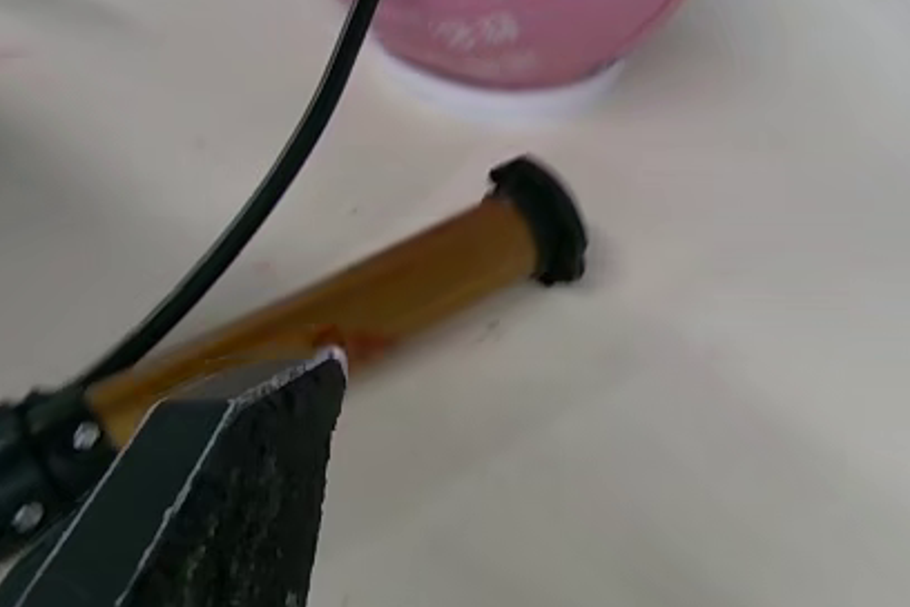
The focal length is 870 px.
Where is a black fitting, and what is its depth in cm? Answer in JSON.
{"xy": [525, 184], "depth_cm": 28.0}
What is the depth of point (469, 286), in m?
0.266
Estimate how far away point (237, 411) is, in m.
0.072
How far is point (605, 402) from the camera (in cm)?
26.8
